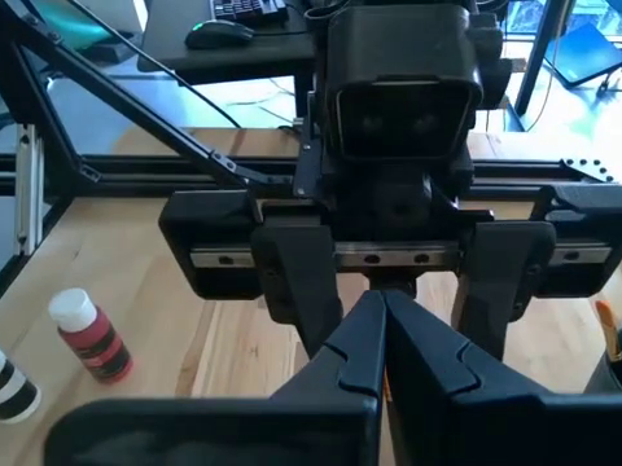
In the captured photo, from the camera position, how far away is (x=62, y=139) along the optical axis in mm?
541

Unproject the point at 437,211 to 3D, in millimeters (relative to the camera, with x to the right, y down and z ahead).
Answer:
(50, -8, 161)

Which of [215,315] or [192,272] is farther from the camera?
[215,315]

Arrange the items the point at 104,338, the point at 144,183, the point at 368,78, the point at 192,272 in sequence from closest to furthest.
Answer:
the point at 368,78
the point at 192,272
the point at 104,338
the point at 144,183

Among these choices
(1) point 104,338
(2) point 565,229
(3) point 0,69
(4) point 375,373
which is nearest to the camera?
(4) point 375,373

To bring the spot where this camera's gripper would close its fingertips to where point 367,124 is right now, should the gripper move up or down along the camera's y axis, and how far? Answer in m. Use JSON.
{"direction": "up", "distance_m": 0.055}

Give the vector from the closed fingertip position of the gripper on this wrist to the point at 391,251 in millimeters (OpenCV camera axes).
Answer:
(11, -11, 55)

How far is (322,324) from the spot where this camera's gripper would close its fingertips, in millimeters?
46

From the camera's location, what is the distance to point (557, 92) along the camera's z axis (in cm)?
260.6

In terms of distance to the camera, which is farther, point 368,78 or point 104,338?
point 104,338

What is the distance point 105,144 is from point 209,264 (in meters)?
0.624

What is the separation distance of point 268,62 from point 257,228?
2.332 feet

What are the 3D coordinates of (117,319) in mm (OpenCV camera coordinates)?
(-194, 87, 442)

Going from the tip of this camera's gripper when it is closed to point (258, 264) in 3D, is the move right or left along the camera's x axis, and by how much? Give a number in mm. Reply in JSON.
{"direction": "left", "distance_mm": 40}

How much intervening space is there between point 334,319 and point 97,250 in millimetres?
450

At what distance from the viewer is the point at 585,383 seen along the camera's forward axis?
1.178ft

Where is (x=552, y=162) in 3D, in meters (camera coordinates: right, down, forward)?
(0.353, -0.103, 0.580)

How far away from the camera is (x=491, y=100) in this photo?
142 mm

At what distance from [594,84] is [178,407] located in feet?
11.279

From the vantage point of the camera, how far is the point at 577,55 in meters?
2.713

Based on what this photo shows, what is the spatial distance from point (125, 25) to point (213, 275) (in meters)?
3.642

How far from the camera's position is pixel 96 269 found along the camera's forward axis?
19.39 inches

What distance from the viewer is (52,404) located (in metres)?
0.379

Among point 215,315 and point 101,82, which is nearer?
point 215,315

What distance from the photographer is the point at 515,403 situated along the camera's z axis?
3.9 centimetres

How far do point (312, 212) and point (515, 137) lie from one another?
1.945 ft

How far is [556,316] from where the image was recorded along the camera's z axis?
0.413m
